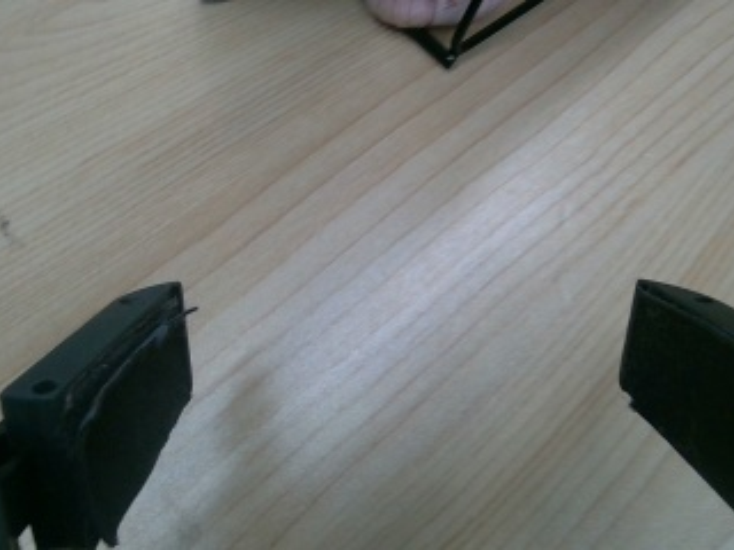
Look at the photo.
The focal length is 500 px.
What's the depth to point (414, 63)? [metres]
0.164m
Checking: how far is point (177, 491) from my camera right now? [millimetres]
117mm
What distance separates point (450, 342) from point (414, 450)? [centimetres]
2.9cm
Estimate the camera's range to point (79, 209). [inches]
5.6in
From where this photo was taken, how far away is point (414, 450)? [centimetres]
12.2cm
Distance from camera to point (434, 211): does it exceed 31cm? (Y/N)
N
